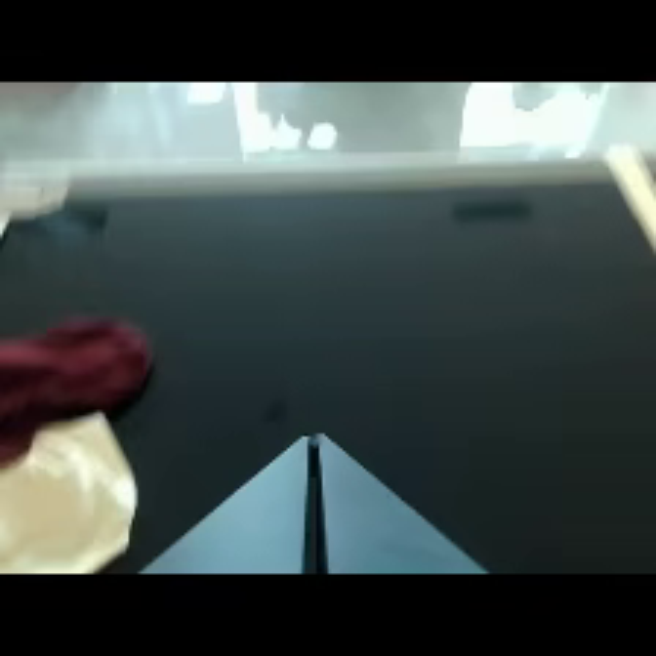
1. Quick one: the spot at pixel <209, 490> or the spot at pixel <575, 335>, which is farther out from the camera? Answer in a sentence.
The farther one is the spot at pixel <575, 335>.
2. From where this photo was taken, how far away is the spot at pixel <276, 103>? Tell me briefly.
Approximately 43.2 inches.
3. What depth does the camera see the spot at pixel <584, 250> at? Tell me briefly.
37.9 inches, roughly.
